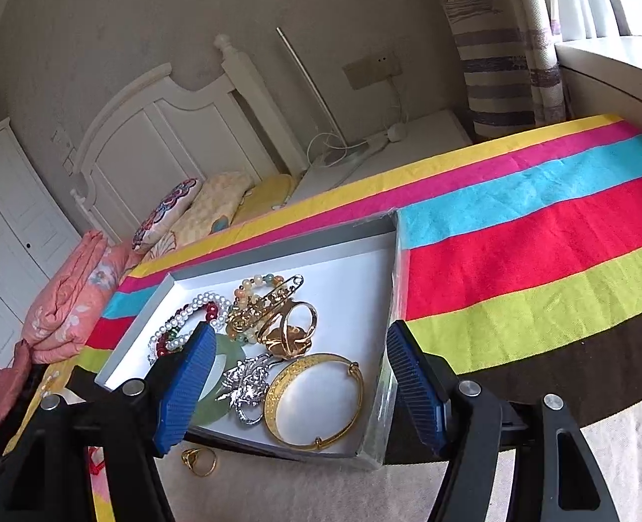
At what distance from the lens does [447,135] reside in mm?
688

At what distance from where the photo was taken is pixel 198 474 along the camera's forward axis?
5.94 inches

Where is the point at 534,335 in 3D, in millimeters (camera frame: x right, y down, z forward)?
(112, 39, 128)

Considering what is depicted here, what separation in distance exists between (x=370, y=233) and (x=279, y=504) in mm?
196

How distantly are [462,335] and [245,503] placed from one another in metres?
0.153

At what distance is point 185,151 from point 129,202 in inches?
22.50

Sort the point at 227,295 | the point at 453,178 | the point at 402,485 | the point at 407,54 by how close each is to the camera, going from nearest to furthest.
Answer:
the point at 402,485
the point at 453,178
the point at 227,295
the point at 407,54

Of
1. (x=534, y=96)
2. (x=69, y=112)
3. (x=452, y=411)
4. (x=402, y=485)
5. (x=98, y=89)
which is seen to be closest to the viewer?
(x=452, y=411)

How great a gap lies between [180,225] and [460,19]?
982 mm

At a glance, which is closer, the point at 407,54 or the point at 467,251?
the point at 467,251

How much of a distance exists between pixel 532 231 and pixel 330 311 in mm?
157

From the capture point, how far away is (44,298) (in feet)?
2.828

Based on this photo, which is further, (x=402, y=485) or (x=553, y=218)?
(x=553, y=218)

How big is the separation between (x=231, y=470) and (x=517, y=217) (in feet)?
0.846

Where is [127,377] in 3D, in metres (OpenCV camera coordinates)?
(-0.208, 0.130, 0.267)

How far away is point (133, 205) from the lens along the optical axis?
141.7cm

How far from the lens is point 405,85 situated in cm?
82.9

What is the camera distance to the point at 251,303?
0.263 metres

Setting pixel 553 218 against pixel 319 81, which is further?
pixel 319 81

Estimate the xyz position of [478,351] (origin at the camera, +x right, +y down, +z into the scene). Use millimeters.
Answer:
(83, 48, 142)

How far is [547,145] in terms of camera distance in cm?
23.2

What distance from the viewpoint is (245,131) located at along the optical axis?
1.021 m

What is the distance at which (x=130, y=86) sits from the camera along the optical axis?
3.026 ft
